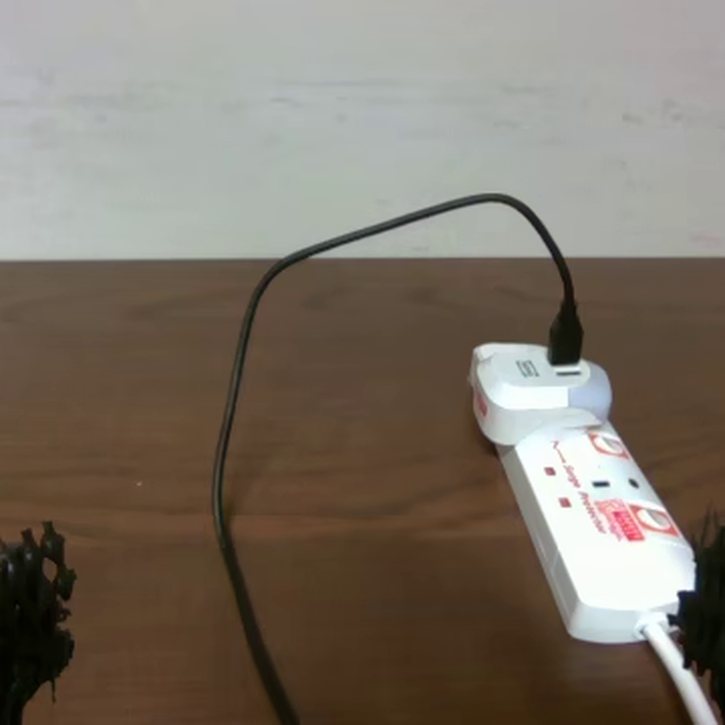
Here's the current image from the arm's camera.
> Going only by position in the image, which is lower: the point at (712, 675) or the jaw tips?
the point at (712, 675)
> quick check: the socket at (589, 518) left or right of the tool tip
right
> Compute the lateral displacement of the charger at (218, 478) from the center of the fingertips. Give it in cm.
left 7.7cm
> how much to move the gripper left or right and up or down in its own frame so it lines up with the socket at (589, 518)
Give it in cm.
right 10.5cm, down 12.0cm
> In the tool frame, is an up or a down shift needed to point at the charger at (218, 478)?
down
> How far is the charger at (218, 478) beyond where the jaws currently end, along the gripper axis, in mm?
approximately 221mm
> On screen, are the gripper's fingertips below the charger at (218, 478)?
yes
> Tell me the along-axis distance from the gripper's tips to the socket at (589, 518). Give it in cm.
approximately 17.2cm
